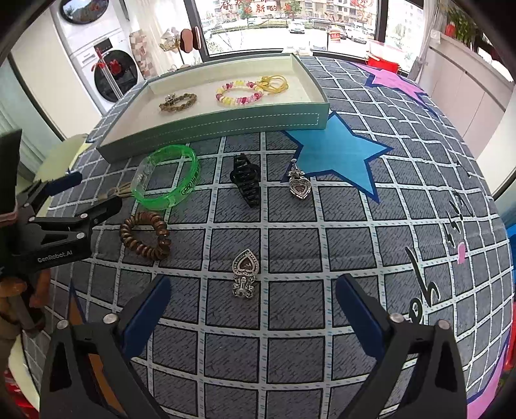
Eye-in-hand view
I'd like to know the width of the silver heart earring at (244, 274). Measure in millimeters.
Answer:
16 millimeters
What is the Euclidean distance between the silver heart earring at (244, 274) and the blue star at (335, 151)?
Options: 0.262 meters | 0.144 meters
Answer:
0.144 meters
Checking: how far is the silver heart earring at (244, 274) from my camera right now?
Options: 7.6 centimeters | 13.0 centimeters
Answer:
13.0 centimeters
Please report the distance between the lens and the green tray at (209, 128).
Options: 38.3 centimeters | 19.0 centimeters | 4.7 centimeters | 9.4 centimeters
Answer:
19.0 centimeters
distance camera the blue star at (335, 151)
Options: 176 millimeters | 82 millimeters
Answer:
176 millimeters
